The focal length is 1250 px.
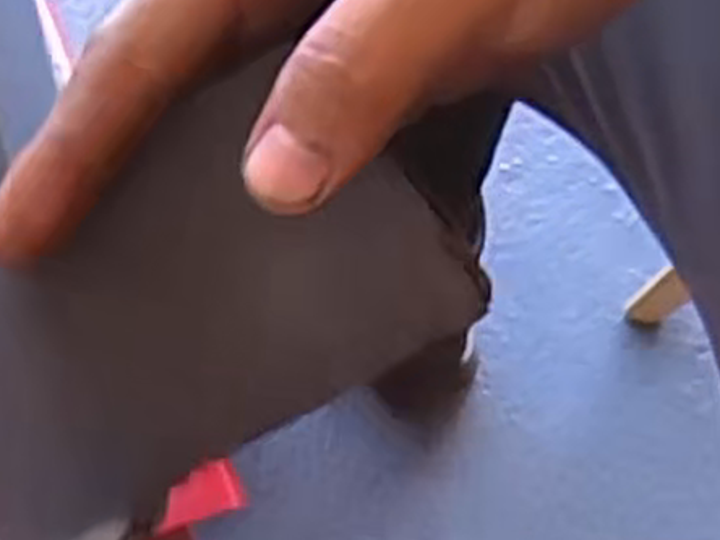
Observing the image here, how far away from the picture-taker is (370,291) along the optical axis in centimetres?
26.6

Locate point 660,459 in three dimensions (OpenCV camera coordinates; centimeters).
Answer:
(23.2, 14.6, 96.2)

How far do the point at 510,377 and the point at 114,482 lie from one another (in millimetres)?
742

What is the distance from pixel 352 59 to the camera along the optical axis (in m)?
0.231

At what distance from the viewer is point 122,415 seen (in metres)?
0.265

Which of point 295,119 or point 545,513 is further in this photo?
point 545,513

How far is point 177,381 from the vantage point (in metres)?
0.266

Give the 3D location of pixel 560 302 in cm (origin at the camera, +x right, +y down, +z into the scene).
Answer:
(16.2, 2.6, 100.7)

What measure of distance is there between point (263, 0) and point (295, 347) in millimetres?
73

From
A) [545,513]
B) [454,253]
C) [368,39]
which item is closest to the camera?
[368,39]

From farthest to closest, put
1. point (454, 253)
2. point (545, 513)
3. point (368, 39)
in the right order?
point (545, 513) → point (454, 253) → point (368, 39)

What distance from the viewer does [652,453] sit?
3.159 ft

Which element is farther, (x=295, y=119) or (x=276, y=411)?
(x=276, y=411)

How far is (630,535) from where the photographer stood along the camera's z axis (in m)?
0.943

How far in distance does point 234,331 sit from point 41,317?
0.133 ft

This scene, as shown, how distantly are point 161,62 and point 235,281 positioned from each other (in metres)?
0.048

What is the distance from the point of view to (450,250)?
26.4 centimetres

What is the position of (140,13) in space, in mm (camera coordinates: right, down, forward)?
(-45, -52, 253)

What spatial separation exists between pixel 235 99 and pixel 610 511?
2.450 ft

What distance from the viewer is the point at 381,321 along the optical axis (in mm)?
267

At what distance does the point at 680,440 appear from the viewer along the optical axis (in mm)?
967

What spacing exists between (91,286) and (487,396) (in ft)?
2.407

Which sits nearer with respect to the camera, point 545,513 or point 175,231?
point 175,231
